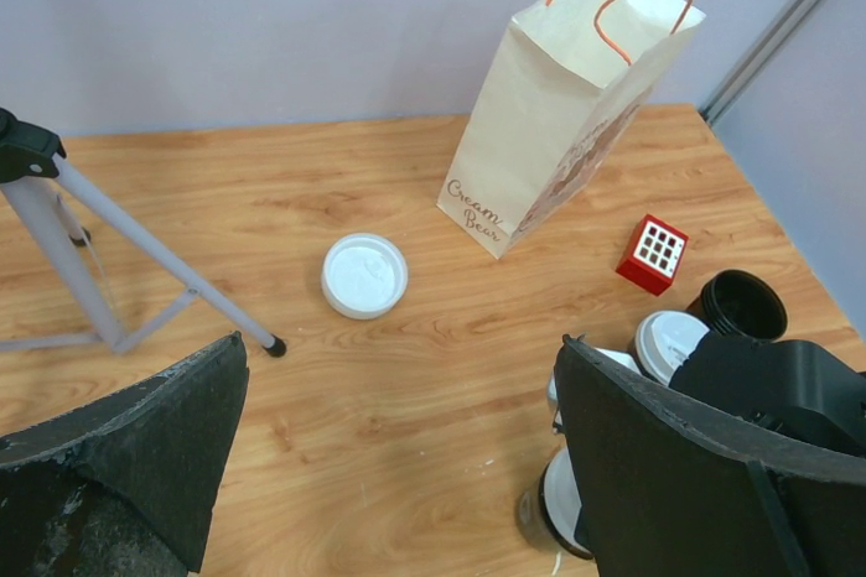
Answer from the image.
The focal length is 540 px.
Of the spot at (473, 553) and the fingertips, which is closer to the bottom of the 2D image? the spot at (473, 553)
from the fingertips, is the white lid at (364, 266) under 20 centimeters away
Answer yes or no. no
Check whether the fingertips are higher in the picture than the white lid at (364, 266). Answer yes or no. no
